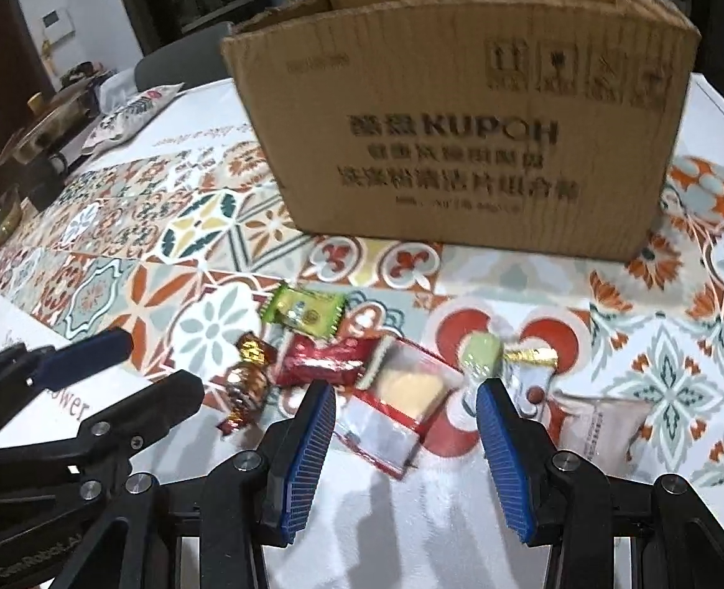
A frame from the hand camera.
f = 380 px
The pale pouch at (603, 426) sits one hundred twenty-four millimetres from the camera.
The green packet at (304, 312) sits two hundred twenty millimetres from the camera.
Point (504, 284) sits two hundred eleven millimetres from the camera.
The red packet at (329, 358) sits one hundred eighty-eight millimetres from the camera.
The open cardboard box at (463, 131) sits one hundred sixty-six millimetres from the camera.
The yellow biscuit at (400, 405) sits one hundred seventy-two millimetres from the camera.
